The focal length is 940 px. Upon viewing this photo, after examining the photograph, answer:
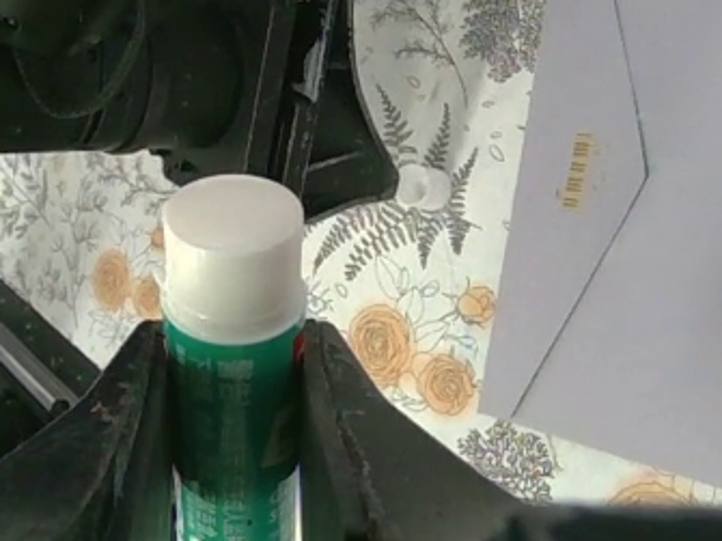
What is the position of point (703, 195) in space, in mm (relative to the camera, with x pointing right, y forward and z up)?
(128, 372, 29)

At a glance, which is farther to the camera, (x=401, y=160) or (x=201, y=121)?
(x=401, y=160)

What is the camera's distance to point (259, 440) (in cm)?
12.9

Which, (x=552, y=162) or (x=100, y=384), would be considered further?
(x=552, y=162)

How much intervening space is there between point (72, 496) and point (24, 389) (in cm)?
59.3

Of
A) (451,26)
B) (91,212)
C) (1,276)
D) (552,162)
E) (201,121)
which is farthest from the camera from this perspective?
(1,276)

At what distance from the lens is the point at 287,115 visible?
33.6 cm

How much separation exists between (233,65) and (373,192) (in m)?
0.105

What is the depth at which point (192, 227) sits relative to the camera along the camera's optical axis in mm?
114

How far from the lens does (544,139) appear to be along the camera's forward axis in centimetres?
41.3

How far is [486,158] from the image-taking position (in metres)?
0.431

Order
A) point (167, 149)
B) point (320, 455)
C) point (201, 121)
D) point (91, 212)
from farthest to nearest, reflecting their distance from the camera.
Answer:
1. point (91, 212)
2. point (167, 149)
3. point (201, 121)
4. point (320, 455)

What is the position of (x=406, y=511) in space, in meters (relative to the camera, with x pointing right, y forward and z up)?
(0.003, 0.076, -0.019)

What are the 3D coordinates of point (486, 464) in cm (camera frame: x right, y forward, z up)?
(5.3, 42.3, -8.4)

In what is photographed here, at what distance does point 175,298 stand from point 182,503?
0.038 m

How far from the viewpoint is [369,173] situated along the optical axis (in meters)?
0.397

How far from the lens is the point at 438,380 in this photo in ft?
1.440

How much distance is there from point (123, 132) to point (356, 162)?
115 mm

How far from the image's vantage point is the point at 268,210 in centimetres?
11.8

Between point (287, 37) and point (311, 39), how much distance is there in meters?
0.013

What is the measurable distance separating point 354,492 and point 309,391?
0.034 metres

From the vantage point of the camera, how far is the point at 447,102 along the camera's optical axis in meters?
0.445

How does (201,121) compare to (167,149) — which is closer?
(201,121)
